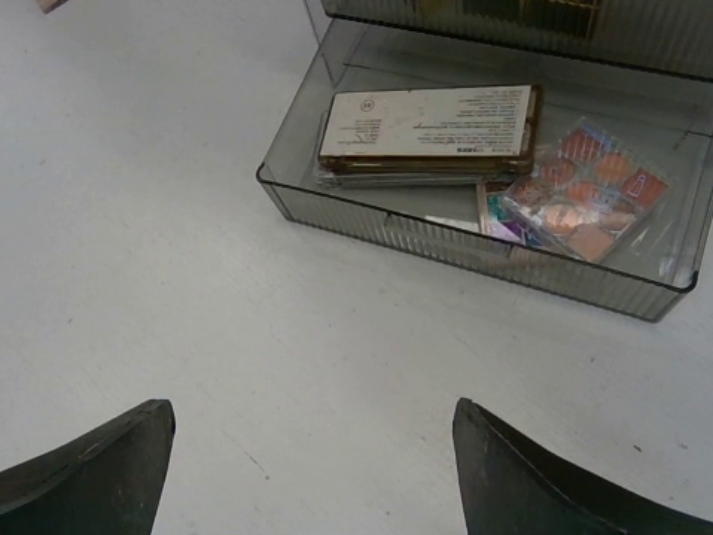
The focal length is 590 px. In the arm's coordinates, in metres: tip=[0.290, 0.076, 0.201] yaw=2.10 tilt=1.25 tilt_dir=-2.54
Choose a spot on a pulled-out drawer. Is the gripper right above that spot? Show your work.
Pulled-out drawer: at (486, 260)
Spot straight below the gripper: (393, 497)
Gap right in the picture ~ 0.058 m
Gap up in the picture ~ 0.126 m
Picture right, in the arm's axes = (cos(yaw), sin(yaw)) = (cos(2.10), sin(2.10)) = (-0.505, 0.863)
Picture up, in the arm's axes = (-sin(yaw), cos(yaw)) = (-0.863, -0.505)
Move = gap right * picture right + gap up * picture up = 0.058 * (-0.505, 0.863) + 0.126 * (-0.863, -0.505) = (-0.138, -0.014) m
Target = tip + move = (0.290, 0.076) + (-0.138, -0.014) = (0.152, 0.062) m
Distance to move = sqrt((-0.138)**2 + (-0.014)**2) = 0.139 m
Lined up (within 0.02 m)? 0.139 >= 0.02, so no
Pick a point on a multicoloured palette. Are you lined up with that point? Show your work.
Multicoloured palette: at (578, 188)
Spot straight below the gripper: (393, 497)
Gap right in the picture ~ 0.111 m
Gap up in the picture ~ 0.162 m
Picture right, in the arm's axes = (cos(yaw), sin(yaw)) = (cos(2.10), sin(2.10)) = (-0.505, 0.863)
Picture up, in the arm's axes = (-sin(yaw), cos(yaw)) = (-0.863, -0.505)
Move = gap right * picture right + gap up * picture up = 0.111 * (-0.505, 0.863) + 0.162 * (-0.863, -0.505) = (-0.196, 0.014) m
Target = tip + move = (0.290, 0.076) + (-0.196, 0.014) = (0.094, 0.090) m
Distance to move = sqrt((-0.196)**2 + 0.014**2) = 0.196 m
Lined up (within 0.02 m)? 0.196 >= 0.02, so no
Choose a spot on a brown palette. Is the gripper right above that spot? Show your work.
Brown palette: at (426, 122)
Spot straight below the gripper: (393, 497)
Gap right in the picture ~ 0.031 m
Gap up in the picture ~ 0.209 m
Picture right, in the arm's axes = (cos(yaw), sin(yaw)) = (cos(2.10), sin(2.10)) = (-0.505, 0.863)
Picture up, in the arm's axes = (-sin(yaw), cos(yaw)) = (-0.863, -0.505)
Move = gap right * picture right + gap up * picture up = 0.031 * (-0.505, 0.863) + 0.209 * (-0.863, -0.505) = (-0.196, -0.079) m
Target = tip + move = (0.290, 0.076) + (-0.196, -0.079) = (0.094, -0.003) m
Distance to move = sqrt((-0.196)**2 + (-0.079)**2) = 0.211 m
Lined up (within 0.02 m)? 0.211 >= 0.02, so no
